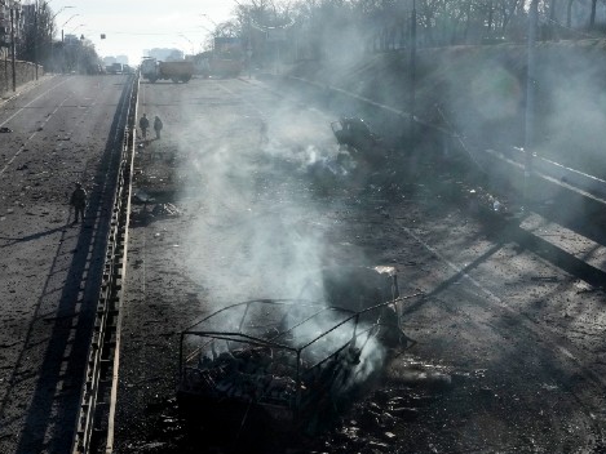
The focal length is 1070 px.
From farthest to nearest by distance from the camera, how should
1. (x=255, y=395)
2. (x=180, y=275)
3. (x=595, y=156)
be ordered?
1. (x=595, y=156)
2. (x=180, y=275)
3. (x=255, y=395)

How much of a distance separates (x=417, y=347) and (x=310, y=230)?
10179mm

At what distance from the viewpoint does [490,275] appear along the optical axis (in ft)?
68.4

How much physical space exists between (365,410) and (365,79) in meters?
66.4

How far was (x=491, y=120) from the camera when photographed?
47.9 metres

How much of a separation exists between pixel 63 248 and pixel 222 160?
1689 cm

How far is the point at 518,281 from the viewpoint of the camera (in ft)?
66.8

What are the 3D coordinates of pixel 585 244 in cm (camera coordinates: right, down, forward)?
(613, 38, 2325)

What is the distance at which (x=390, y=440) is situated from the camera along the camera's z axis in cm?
1176

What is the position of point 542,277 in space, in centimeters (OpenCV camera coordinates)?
(463, 99, 2081)

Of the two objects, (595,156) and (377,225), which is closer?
(377,225)

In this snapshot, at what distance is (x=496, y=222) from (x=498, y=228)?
1.88ft

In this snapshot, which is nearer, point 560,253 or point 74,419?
point 74,419

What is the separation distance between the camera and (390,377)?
545 inches

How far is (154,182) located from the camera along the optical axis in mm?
33426

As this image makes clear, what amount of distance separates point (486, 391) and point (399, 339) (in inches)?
75.4

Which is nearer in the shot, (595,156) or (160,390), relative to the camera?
(160,390)

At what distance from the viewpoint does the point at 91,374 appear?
12.8 m

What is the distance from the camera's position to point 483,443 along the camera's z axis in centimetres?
1179

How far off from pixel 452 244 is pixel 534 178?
6874 mm

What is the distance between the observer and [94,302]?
18012 mm

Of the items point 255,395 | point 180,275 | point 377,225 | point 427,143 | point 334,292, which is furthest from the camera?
point 427,143

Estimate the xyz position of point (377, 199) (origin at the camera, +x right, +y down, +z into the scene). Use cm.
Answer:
(214, -79, 3056)
